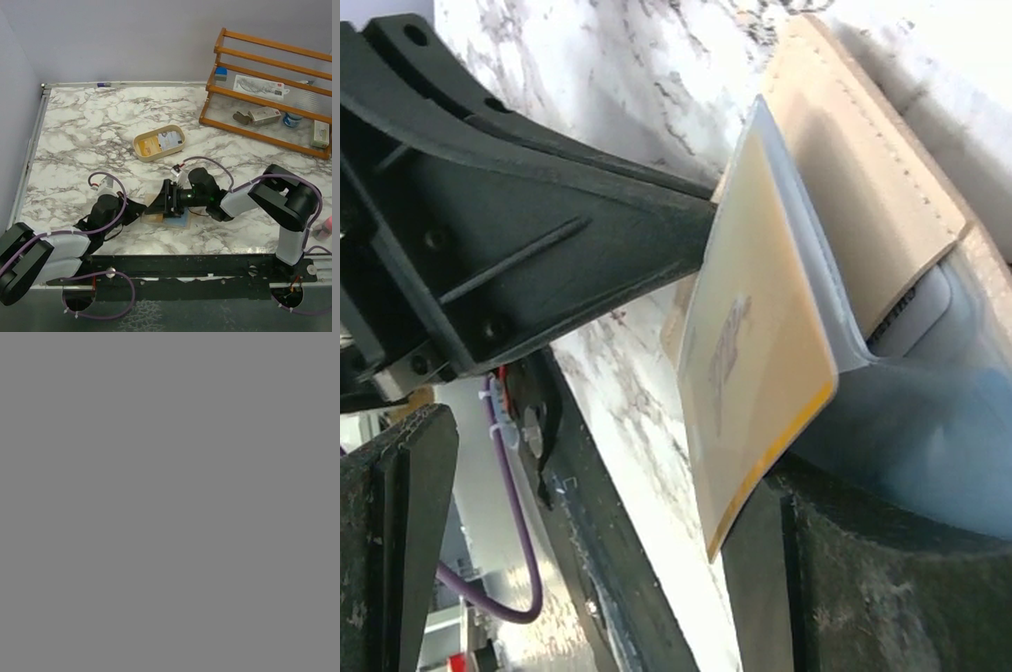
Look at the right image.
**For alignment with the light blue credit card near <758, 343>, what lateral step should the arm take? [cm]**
right by 3.4

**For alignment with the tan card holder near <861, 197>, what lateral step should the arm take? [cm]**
right by 5.2

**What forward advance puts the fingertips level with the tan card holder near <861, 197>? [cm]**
0.6

